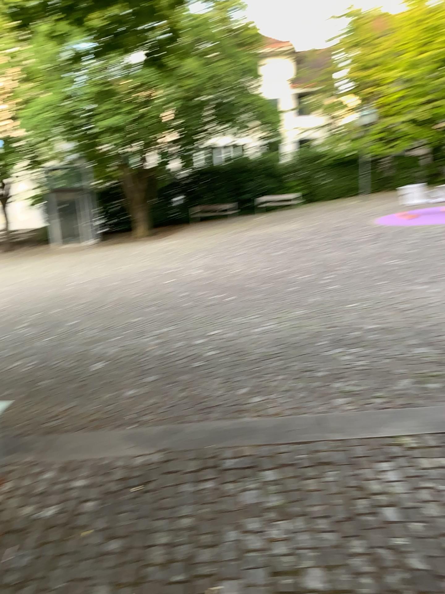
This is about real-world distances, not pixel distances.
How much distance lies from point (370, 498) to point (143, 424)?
1793 mm

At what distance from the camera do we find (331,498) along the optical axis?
2.36 m

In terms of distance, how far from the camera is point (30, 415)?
405cm

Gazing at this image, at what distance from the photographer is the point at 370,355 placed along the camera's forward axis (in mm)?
4418

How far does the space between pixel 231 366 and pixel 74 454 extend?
1927mm

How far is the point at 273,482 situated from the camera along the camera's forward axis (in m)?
2.53

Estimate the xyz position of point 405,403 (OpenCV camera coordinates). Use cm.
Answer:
(125, 74, 339)

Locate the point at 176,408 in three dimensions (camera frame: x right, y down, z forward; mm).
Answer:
(-371, 887, 3879)

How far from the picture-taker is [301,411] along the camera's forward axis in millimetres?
3539

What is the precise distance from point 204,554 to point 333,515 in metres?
0.61

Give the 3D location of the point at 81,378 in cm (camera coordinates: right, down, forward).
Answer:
(-140, 81, 485)

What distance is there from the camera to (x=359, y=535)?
210cm

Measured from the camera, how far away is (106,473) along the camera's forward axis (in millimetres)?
2773

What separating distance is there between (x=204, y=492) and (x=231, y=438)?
1.76ft

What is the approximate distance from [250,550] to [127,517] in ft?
2.11

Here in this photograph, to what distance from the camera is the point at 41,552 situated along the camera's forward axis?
219 centimetres

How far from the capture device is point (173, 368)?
15.7 feet
